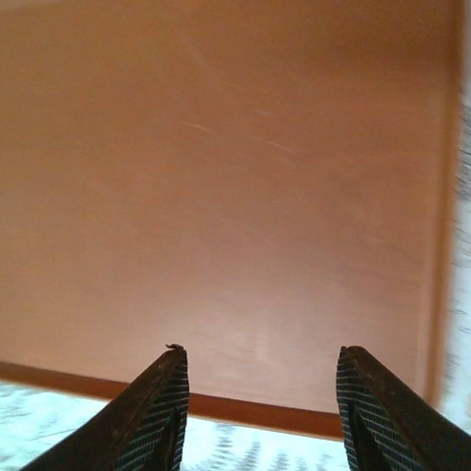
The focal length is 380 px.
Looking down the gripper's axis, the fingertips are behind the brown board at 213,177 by 14.2 centimeters.
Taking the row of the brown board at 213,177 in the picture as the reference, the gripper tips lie below it.
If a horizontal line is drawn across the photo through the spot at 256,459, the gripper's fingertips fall above it.
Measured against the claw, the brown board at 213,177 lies left.
